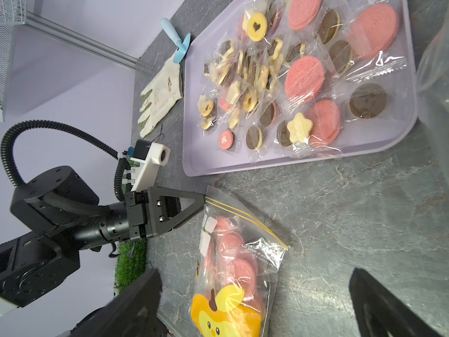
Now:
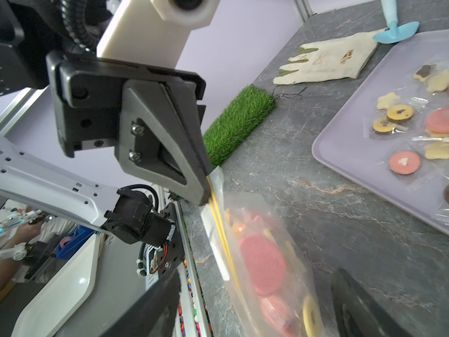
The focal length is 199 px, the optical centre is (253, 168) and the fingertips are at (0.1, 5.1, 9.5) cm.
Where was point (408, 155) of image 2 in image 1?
[224, 133]
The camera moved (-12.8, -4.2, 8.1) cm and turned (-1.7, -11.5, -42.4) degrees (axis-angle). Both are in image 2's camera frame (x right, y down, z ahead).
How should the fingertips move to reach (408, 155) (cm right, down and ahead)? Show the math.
Same point in image 1: (224, 133)
Lens distortion: small
Corrected for the turn = (224, 133) rotated by (1.7, 11.5, 42.4) degrees = (294, 131)
Parallax in x = 294 - 408 = -114 px
Pixels from centre = 294 - 253 = 41 px
Depth = (focal length × move right - pixels from centre × move ahead) / parallax = (199 × (-12.8) - 41 × 8.1) / (-114) = (-2547.2 - 332.1) / (-114) = -2879.3 / (-114) = 25.3 cm
Right of the camera = (x - centre x) × depth / focal length = (408 - 253) × 25.3 / 199 = 19.7 cm
Down from the camera = (y - centre y) × depth / focal length = (155 - 168) × 25.3 / 199 = -1.7 cm
Offset = (right, down, depth) - fingertips = (19.7, -1.7, 25.3) - (0.1, 5.1, 9.5) = (19.6, -6.8, 15.8) cm
Between the fingers? no
